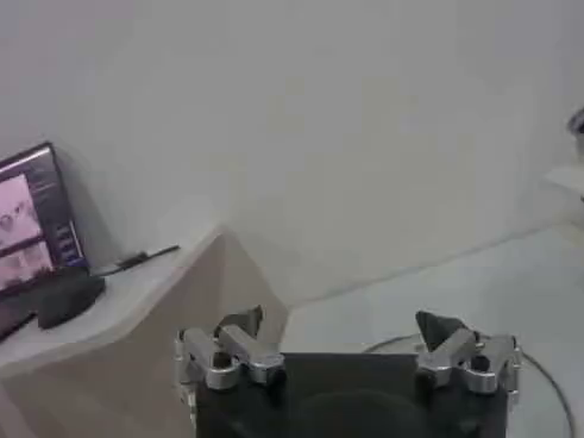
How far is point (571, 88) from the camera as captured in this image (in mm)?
571

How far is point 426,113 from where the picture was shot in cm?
61.9

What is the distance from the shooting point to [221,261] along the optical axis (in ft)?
2.516

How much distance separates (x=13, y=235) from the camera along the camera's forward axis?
0.754 metres

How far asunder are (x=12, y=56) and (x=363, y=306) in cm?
73.4

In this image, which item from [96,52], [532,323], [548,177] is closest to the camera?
[548,177]

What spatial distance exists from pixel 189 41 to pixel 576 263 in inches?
26.58

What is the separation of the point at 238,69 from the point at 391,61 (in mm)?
247

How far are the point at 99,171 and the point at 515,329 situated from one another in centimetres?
72.5

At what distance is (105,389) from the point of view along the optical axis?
0.830 m

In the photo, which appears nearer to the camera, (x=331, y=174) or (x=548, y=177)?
(x=548, y=177)

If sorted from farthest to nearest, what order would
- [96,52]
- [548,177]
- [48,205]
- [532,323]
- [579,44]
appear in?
[48,205]
[96,52]
[579,44]
[532,323]
[548,177]

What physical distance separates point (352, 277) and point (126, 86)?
522 millimetres

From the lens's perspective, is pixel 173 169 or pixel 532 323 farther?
pixel 173 169

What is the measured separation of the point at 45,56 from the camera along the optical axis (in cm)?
69.1

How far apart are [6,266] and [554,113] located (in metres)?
0.990

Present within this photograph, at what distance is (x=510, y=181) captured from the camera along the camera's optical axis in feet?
2.073

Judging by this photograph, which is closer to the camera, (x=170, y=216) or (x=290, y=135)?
(x=290, y=135)

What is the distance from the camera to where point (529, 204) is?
0.638 meters

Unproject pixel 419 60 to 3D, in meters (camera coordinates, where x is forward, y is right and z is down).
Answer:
(0.595, 0.199, -0.247)

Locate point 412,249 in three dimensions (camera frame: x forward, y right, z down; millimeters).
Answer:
(699, 219, 55)

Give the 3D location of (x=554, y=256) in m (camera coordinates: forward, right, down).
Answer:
(0.557, 0.395, 0.056)

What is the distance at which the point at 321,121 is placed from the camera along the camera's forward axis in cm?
65.2
